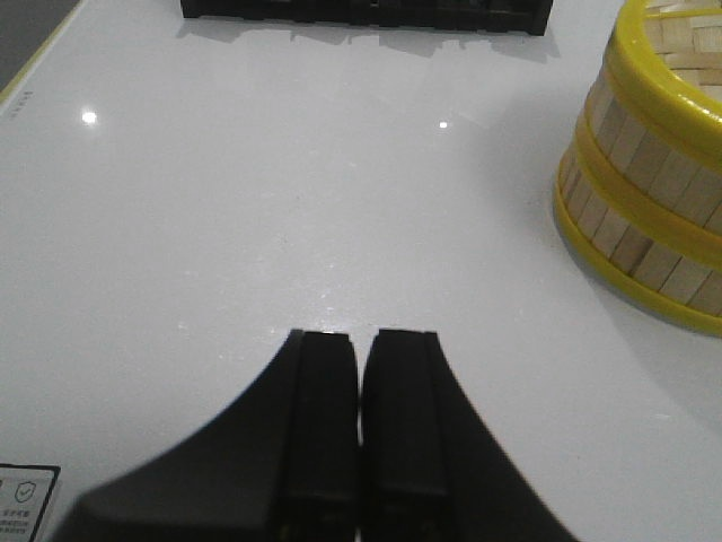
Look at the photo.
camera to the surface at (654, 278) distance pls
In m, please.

about 0.360 m

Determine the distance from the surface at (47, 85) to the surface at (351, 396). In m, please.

about 0.561 m

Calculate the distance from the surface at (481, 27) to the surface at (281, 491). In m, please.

about 0.629 m

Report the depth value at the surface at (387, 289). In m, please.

about 0.381 m

